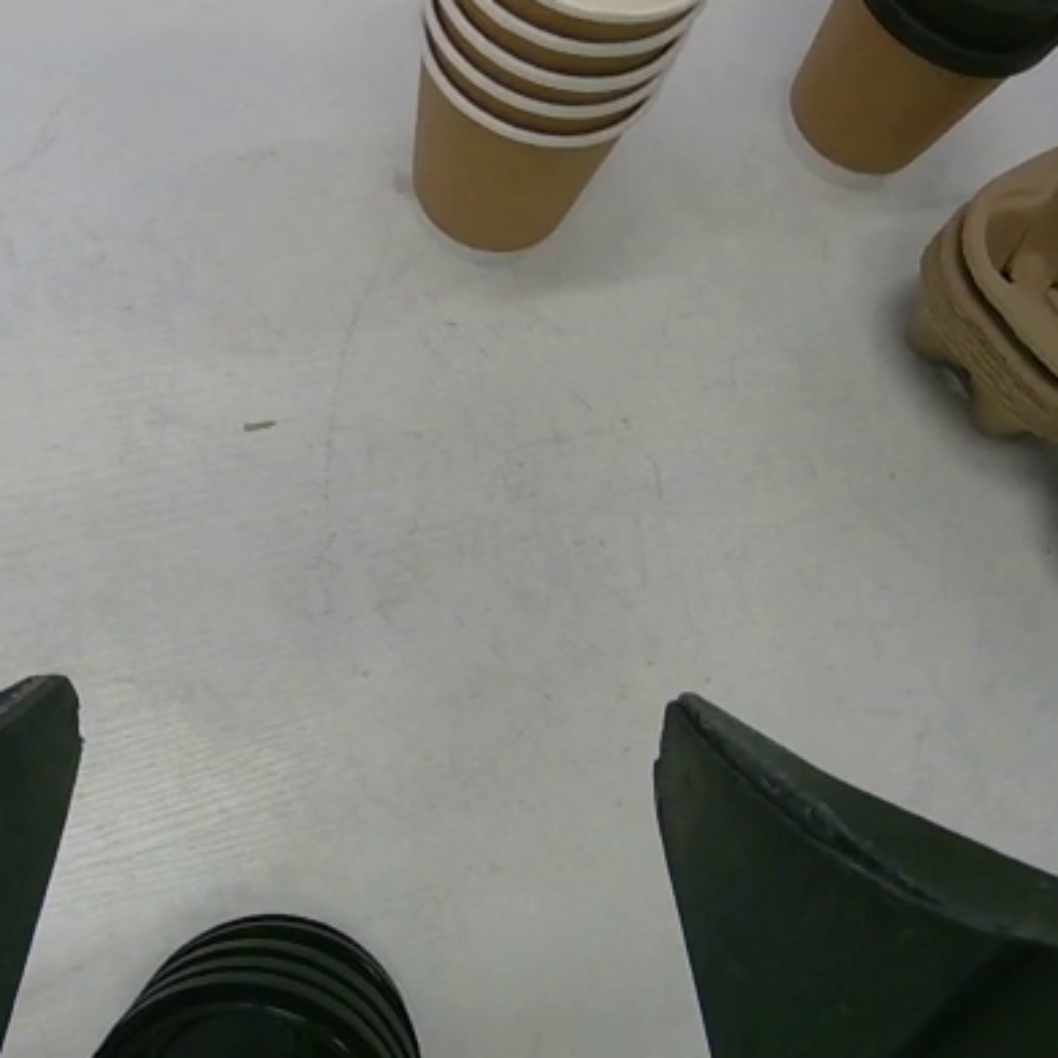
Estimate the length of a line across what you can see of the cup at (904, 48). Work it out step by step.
Actual size ≈ 9.0 cm
Edges: (809, 48), (1051, 48)
Size in the image = 1051 − 809 = 242 px
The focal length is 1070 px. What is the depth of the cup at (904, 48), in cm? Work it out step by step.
Distance from the camera = focal length × actual size ÷ size in the image = 1070 × 9.0 ÷ 242 = 39.8 cm
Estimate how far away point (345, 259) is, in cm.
43.1
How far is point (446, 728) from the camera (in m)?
0.381
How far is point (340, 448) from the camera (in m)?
0.406
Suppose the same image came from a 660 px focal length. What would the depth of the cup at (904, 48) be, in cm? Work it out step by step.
Distance from the camera = focal length × actual size ÷ size in the image = 660 × 9.0 ÷ 242 = 24.5 cm
